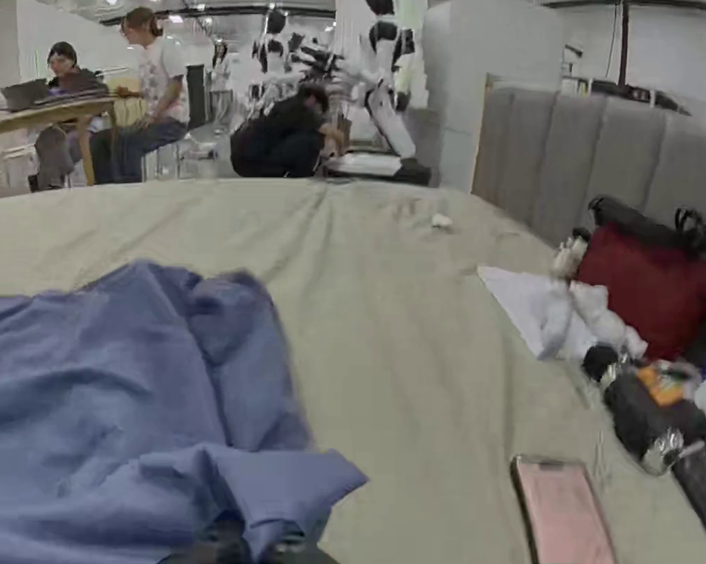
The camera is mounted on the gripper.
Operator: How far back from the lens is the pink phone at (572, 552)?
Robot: Approximately 219 millimeters.
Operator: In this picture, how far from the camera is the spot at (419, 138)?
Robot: Approximately 3419 millimeters.
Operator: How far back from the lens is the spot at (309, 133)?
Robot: Approximately 2339 millimeters.
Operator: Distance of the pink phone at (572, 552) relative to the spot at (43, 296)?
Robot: Approximately 596 millimeters.
